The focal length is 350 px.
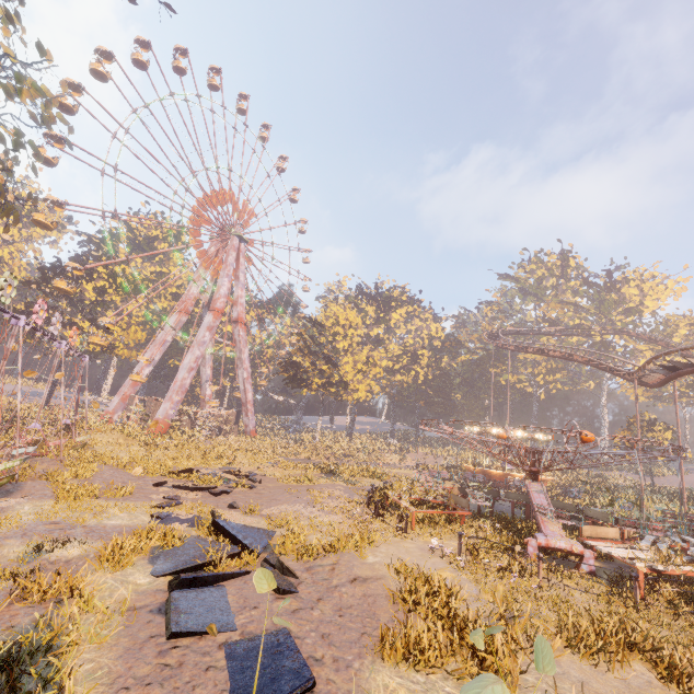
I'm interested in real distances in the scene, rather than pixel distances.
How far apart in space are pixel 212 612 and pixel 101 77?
46.2m

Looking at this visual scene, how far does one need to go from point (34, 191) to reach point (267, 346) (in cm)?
4907

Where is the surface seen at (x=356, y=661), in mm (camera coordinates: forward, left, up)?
(5459, -141, -4924)

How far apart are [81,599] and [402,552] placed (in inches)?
292

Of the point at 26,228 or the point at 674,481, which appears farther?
the point at 26,228

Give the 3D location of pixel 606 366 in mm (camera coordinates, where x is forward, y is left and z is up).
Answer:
(27934, -20656, -1541)

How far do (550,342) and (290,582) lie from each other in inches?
2739

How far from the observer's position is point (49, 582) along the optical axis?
6.37 metres

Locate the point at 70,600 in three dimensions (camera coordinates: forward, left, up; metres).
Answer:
(6.08, 4.83, -4.43)

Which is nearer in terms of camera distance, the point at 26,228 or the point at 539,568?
the point at 539,568

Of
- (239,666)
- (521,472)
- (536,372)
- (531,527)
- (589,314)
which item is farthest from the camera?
(536,372)

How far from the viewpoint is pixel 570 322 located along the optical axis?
6336 centimetres

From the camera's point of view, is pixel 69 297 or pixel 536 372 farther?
pixel 536 372

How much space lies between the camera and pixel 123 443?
27.4 meters

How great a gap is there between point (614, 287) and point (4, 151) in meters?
75.0

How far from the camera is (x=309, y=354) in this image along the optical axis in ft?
166

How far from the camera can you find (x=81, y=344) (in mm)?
22575

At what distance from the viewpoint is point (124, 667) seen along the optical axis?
4722 millimetres

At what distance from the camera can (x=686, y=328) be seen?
56347 mm

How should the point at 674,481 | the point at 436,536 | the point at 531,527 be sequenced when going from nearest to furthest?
1. the point at 436,536
2. the point at 531,527
3. the point at 674,481

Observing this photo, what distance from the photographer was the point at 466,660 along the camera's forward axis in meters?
5.48

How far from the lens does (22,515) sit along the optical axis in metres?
10.5

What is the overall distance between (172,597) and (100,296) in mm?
49217
